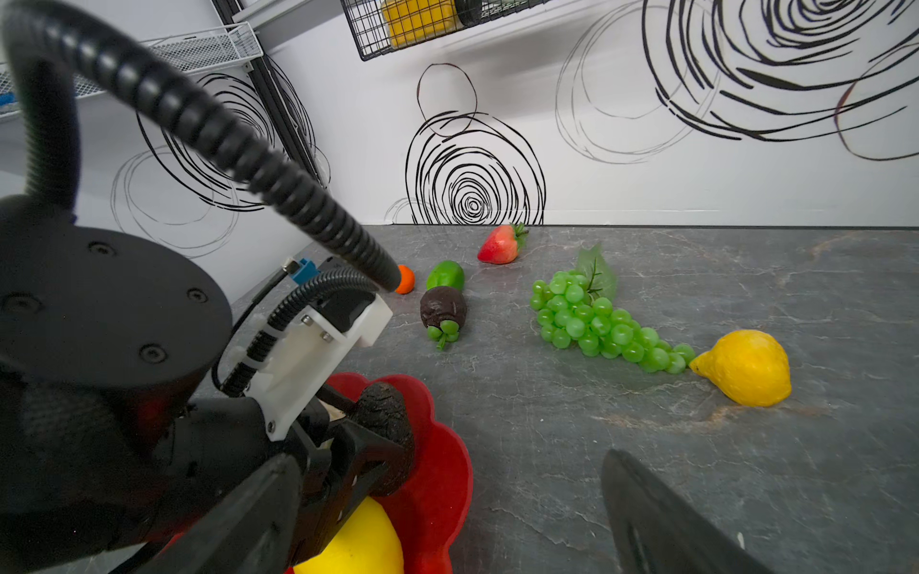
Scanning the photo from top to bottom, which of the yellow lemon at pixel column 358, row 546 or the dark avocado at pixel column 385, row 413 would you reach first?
the dark avocado
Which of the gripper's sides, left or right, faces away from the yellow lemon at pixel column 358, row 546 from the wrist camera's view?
right
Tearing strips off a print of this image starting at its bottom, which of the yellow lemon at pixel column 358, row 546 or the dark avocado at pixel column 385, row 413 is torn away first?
the yellow lemon
